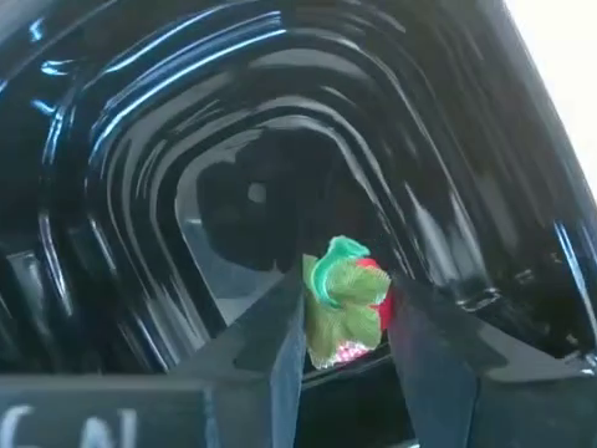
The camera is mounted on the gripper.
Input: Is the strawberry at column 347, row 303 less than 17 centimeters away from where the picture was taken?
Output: Yes.
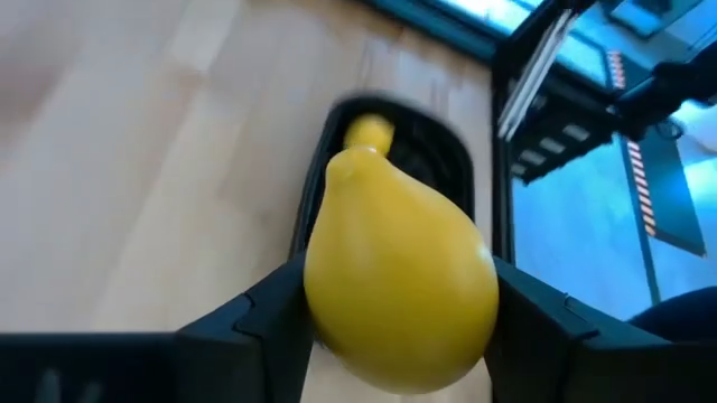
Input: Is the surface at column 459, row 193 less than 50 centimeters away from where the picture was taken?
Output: Yes.
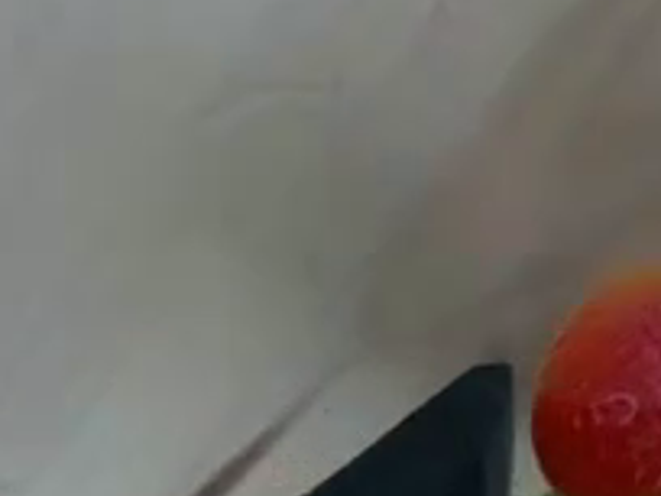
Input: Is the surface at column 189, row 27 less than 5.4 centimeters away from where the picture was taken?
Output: No.
